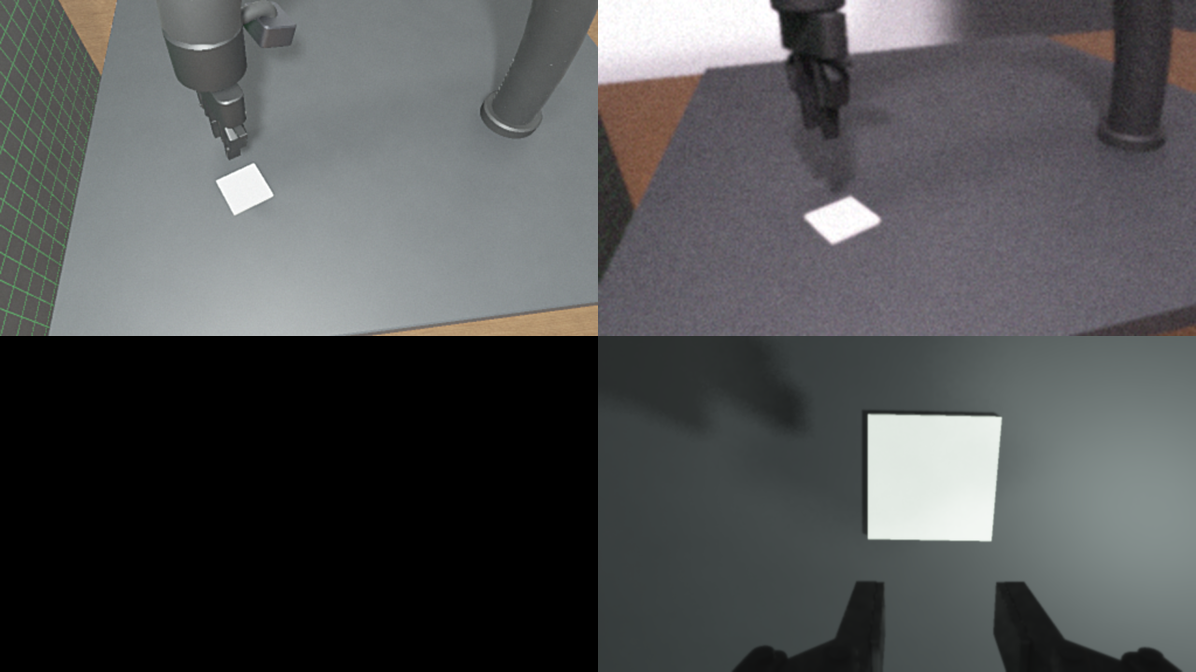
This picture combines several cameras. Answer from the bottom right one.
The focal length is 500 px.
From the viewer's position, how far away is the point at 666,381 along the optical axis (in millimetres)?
222

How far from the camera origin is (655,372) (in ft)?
0.72

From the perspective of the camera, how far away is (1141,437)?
0.23m

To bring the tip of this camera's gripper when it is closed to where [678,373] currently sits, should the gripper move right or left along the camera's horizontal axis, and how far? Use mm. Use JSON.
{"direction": "left", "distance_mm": 109}

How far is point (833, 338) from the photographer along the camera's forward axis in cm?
21.7

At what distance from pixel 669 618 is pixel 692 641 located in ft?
0.06

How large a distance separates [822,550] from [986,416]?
0.338 ft

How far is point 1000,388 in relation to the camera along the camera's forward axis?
0.22m

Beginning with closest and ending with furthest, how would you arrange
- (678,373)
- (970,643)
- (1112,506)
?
(678,373) → (1112,506) → (970,643)

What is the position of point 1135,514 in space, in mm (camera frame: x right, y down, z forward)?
(117, 5, 243)

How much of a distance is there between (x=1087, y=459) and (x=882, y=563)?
0.11 metres

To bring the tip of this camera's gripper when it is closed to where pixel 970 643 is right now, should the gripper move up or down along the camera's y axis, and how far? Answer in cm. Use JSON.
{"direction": "down", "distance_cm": 4.6}

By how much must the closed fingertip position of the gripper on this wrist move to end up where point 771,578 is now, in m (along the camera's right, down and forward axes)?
(-0.076, 0.009, 0.116)

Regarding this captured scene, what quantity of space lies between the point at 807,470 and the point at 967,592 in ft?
0.34

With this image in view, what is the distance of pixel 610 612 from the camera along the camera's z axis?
258 millimetres

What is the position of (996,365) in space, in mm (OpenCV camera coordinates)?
(44, -62, 221)

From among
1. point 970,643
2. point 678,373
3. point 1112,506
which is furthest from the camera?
point 970,643

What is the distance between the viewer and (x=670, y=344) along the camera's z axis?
8.56 inches

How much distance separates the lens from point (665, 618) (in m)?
0.26

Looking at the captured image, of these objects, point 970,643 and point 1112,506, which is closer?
point 1112,506

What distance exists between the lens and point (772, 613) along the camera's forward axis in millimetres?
259

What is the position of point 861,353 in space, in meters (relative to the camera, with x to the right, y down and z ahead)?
(-0.015, -0.066, 0.219)

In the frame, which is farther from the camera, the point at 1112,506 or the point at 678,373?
the point at 1112,506

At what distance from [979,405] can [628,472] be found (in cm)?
16.8

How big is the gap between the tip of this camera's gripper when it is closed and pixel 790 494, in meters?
0.12

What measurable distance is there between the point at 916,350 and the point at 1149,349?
0.338ft
